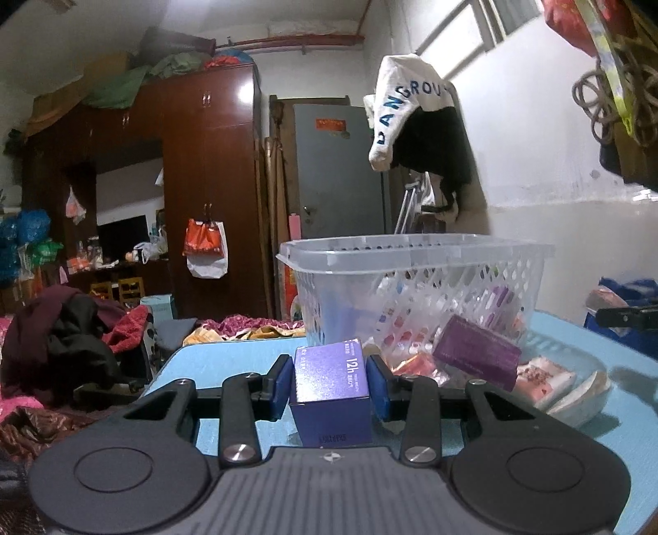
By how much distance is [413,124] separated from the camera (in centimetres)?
113.8

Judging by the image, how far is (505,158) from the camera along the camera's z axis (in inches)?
38.69

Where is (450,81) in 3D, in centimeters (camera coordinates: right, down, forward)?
(61.9, -106.8, 120.1)

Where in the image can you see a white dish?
(583, 395)

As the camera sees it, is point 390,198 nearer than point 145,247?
No

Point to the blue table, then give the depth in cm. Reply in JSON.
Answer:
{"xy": [230, 362], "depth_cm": 34.1}

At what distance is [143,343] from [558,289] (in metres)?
1.34

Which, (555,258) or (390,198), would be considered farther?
(390,198)

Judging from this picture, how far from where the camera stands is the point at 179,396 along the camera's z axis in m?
0.08

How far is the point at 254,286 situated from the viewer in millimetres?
2392

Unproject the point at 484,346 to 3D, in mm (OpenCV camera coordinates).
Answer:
(110, 39, 196)

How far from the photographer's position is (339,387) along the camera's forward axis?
0.398 ft

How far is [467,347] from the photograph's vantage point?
200 mm

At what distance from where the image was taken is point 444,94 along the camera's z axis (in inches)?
48.31

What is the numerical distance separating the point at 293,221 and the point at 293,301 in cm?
71.9

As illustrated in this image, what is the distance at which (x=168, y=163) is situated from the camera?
2.11 meters

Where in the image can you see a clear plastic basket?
[415, 280]

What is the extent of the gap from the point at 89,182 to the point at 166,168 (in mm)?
1231

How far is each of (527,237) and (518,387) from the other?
0.97m

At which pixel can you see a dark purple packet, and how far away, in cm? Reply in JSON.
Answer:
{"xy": [477, 353], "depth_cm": 19.6}

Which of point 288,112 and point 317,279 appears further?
point 288,112

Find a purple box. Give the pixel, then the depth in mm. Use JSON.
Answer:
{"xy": [331, 390], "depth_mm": 120}
